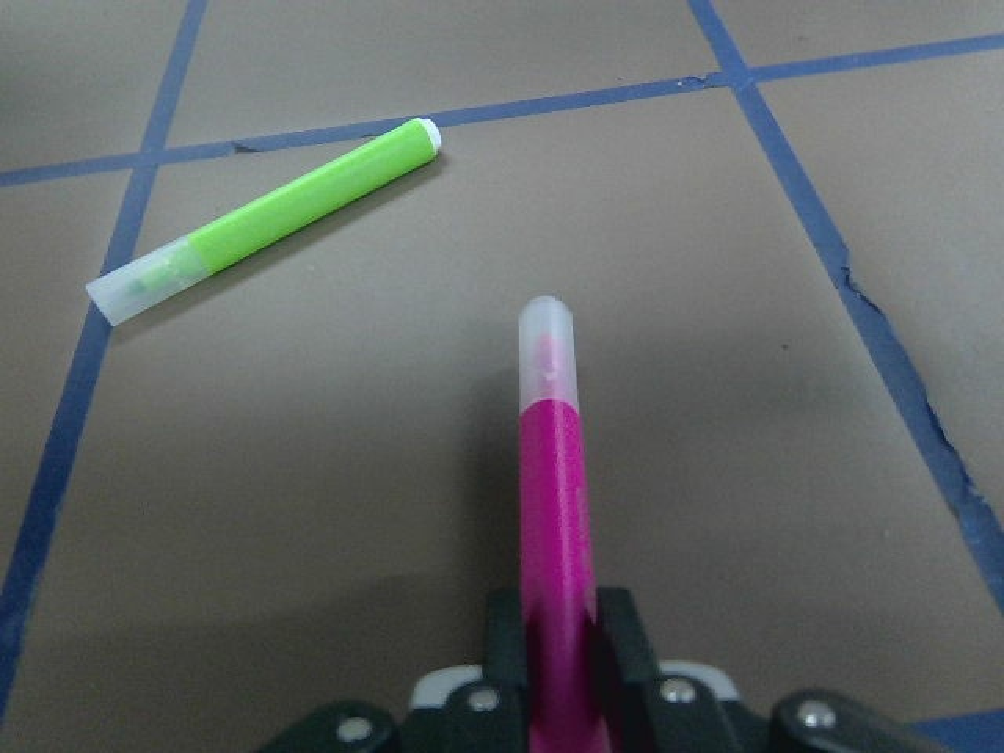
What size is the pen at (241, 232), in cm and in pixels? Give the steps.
True span ≈ 13.1 cm
Opposite edges: (97, 306), (438, 133)
Span in pixels = √((438 − 97)² + (306 − 133)²) = 382 px
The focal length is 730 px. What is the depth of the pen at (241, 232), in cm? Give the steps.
Distance from the camera = focal length × true span / span in pixels = 730 × 13.1 / 382 = 25.0 cm
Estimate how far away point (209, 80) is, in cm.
32.7
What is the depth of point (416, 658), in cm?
16.9
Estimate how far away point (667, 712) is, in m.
0.104
